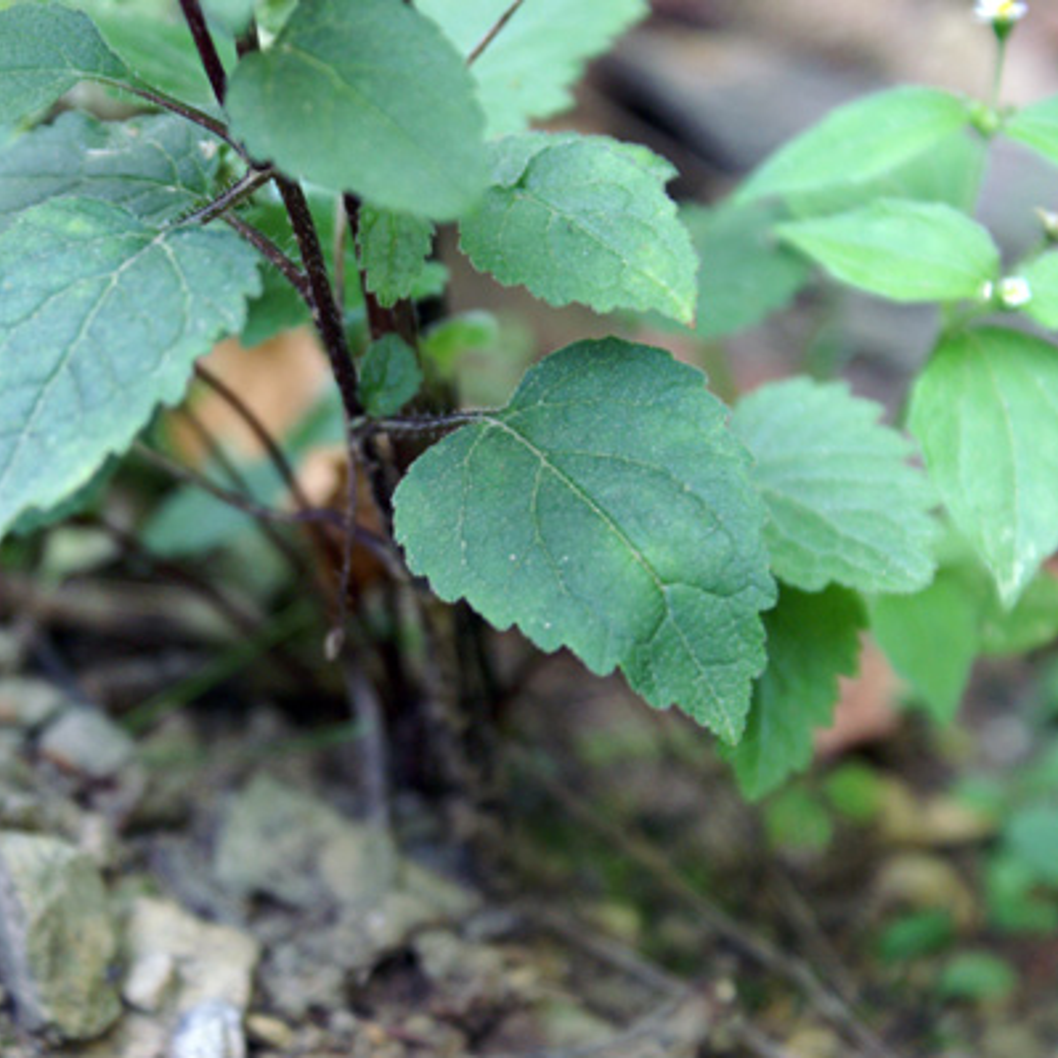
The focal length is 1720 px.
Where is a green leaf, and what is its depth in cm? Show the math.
Position in the image: (608, 526)
Endpoints: (481, 420), (762, 664)
Apparent size = √((762 − 481)² + (664 − 420)²) = 372 px
Physical size ≈ 5.7 cm
Depth = focal length × physical size ÷ apparent size = 1720 × 5.7 ÷ 372 = 26.4 cm
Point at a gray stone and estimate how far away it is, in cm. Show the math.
Position in the image: (49, 934)
Endpoints: (14, 833), (86, 1038)
Apparent size = √((86 − 14)² + (1038 − 833)²) = 217 px
Physical size ≈ 3.8 cm
Depth = focal length × physical size ÷ apparent size = 1720 × 3.8 ÷ 217 = 30.1 cm
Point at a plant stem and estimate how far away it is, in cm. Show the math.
Position in the image: (335, 338)
Endpoints: (287, 178), (391, 534)
Apparent size = √((391 − 287)² + (534 − 178)²) = 371 px
Physical size ≈ 5.8 cm
Depth = focal length × physical size ÷ apparent size = 1720 × 5.8 ÷ 371 = 26.9 cm
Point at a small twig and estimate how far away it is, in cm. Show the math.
Position in the image: (271, 513)
Endpoints: (133, 449), (401, 560)
Apparent size = √((401 − 133)² + (560 − 449)²) = 290 px
Physical size ≈ 5.2 cm
Depth = focal length × physical size ÷ apparent size = 1720 × 5.2 ÷ 290 = 30.8 cm
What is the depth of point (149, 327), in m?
0.242
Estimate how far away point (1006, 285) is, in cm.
31.4
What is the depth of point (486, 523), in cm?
26.4
